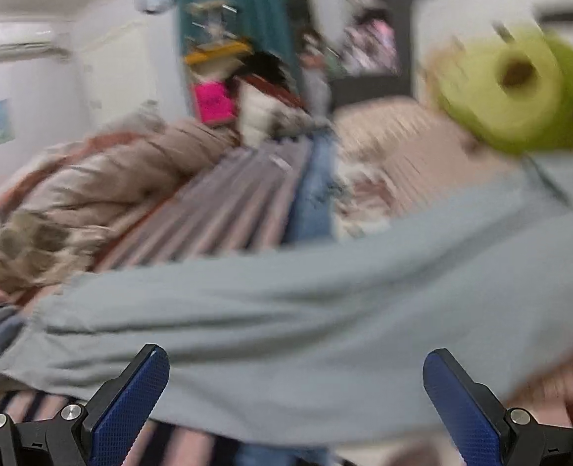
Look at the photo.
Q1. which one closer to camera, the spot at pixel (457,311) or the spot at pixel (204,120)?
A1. the spot at pixel (457,311)

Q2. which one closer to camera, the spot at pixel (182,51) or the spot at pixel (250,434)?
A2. the spot at pixel (250,434)

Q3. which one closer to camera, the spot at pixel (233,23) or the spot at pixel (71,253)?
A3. the spot at pixel (71,253)

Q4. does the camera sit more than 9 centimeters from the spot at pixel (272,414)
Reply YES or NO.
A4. YES

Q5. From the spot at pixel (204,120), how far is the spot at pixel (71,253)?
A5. around 244.8 centimeters

